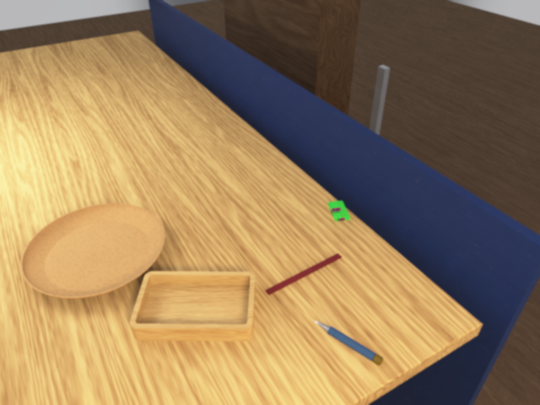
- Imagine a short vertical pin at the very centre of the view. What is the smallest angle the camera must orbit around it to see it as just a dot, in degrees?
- 53°
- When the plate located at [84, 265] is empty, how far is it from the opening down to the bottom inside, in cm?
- 2.0 centimeters
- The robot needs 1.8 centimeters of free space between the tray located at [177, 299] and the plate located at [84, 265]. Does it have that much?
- Nope
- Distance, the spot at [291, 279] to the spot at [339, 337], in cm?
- 13.0 centimeters
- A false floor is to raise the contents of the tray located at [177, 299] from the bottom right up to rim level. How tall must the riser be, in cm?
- 2.0 centimeters
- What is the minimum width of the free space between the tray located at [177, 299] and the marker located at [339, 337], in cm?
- 8.8 centimeters
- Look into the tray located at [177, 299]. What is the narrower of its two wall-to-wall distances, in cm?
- 9.2 centimeters
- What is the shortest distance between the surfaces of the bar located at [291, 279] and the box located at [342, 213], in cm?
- 8.8 centimeters
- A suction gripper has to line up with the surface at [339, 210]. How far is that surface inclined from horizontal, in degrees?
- 0°
